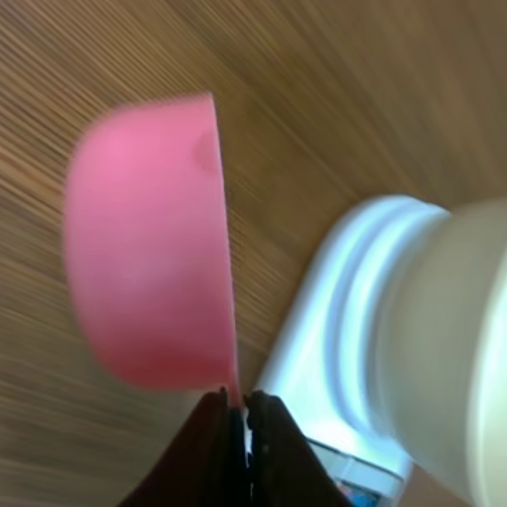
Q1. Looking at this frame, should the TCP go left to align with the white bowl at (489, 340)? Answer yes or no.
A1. no

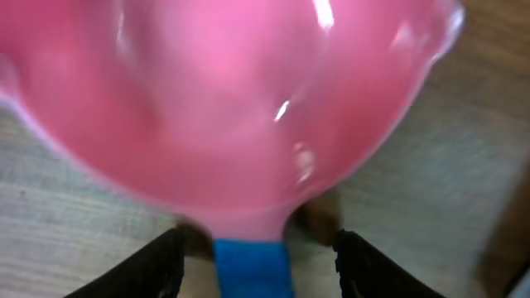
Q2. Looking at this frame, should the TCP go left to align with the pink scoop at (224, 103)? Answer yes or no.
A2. yes

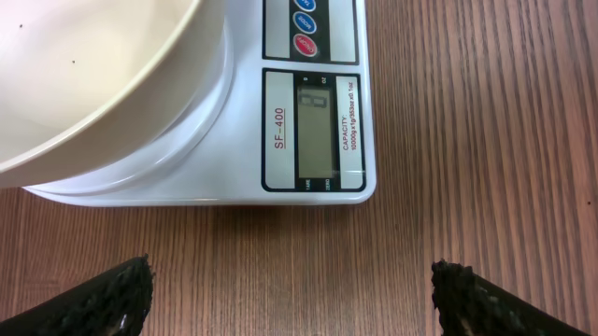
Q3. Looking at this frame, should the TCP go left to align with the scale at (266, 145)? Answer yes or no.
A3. yes

